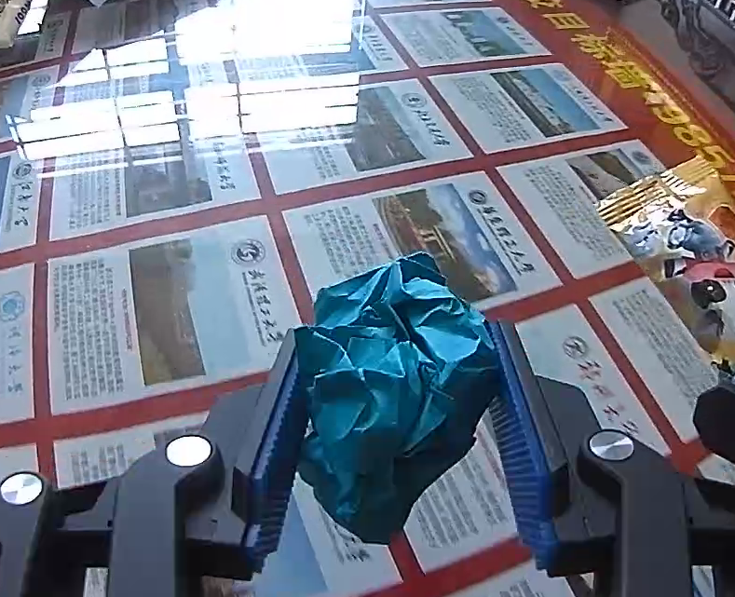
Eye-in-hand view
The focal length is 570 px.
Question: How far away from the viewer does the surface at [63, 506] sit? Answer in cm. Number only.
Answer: 7.4

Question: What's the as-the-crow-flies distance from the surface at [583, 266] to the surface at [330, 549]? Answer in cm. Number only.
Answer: 15.2

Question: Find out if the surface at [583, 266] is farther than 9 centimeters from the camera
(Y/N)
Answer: Y.

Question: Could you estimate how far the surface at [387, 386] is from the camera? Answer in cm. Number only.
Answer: 9.4

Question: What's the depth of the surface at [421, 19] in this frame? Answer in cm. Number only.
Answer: 35.2

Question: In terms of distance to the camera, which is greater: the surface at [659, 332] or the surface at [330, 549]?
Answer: surface at [659, 332]

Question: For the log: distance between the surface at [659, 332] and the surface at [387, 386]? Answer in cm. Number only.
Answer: 16.4

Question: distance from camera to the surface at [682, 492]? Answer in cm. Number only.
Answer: 6.6

